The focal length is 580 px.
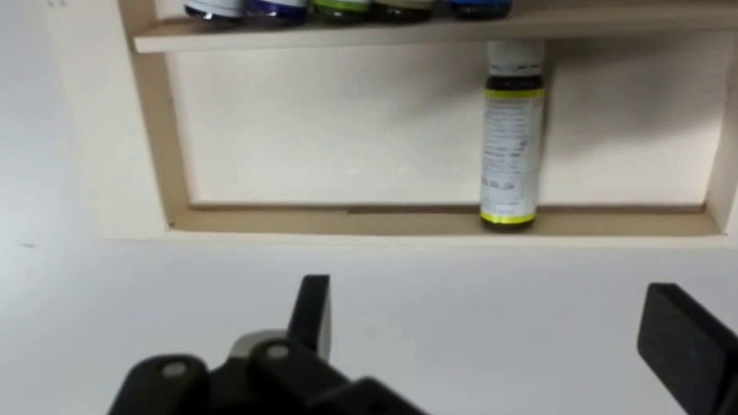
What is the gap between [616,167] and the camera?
25.6 centimetres

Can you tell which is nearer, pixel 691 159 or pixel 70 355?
pixel 691 159

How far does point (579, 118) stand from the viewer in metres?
0.252

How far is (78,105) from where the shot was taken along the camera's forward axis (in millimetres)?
263

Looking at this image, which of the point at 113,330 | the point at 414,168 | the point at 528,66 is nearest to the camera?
the point at 528,66

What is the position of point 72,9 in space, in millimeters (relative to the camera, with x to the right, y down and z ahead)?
(-122, -81, 246)

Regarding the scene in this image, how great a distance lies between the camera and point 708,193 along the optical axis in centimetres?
25.3

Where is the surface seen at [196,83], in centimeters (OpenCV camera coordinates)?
(-8.0, -5.7, 27.4)

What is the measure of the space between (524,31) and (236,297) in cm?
19.8

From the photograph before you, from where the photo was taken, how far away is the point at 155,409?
96 millimetres

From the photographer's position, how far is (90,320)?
1.115 feet

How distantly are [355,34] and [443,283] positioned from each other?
0.425 feet

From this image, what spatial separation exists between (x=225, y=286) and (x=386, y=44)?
15.8cm

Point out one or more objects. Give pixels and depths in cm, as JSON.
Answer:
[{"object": "wooden tray", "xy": [424, 240], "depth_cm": 26.3}, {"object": "small bottle", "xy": [513, 148], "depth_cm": 24.9}]

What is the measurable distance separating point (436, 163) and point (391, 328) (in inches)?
3.72

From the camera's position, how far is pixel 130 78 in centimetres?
25.4

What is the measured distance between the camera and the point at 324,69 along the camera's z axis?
10.33 inches

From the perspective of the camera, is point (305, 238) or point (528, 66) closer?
point (528, 66)
